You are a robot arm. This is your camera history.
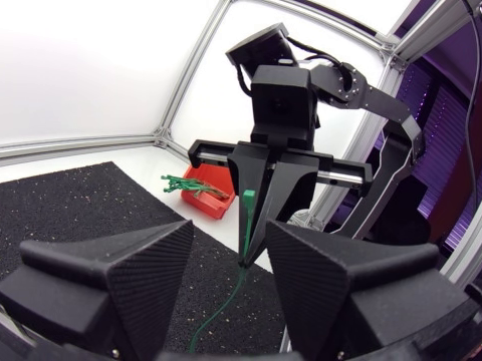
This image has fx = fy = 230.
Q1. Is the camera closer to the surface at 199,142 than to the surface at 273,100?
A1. nope

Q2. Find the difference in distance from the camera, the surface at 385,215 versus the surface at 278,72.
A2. Around 1145mm, I think.

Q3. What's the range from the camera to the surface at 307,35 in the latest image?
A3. About 713mm from the camera.

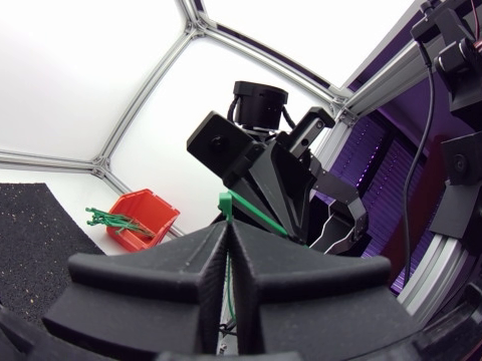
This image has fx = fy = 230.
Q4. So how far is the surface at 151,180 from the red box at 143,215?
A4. They're about 189mm apart.

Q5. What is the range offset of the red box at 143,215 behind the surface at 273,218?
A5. Depth difference is 577mm.

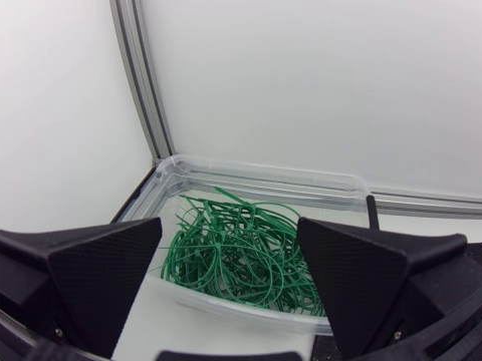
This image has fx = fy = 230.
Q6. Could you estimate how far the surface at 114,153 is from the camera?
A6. Close to 372mm.

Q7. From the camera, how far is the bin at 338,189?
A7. 272mm, roughly.

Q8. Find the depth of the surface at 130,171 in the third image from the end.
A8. About 622mm from the camera.

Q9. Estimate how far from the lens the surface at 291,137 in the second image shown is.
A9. The camera is 190mm from the surface at 291,137 in the second image shown.

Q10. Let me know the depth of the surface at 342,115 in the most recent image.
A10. 365mm, roughly.

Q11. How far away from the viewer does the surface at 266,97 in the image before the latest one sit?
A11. 245mm from the camera.

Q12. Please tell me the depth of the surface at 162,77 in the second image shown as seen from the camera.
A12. The surface at 162,77 in the second image shown sits about 837mm away.

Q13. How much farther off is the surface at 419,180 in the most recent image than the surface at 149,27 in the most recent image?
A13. 59mm more distance.

